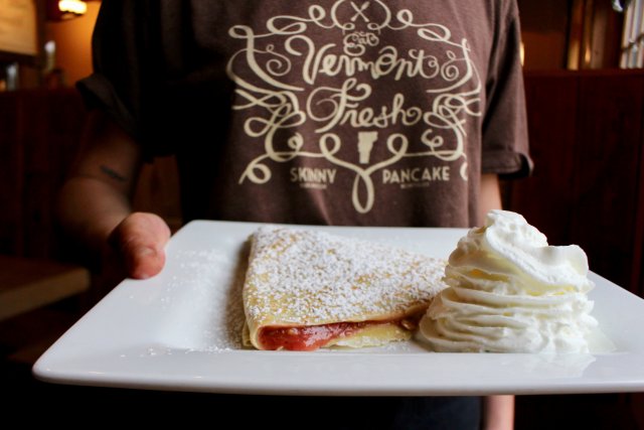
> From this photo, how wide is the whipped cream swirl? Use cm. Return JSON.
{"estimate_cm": 8.9}
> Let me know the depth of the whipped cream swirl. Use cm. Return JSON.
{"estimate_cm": 42.1}
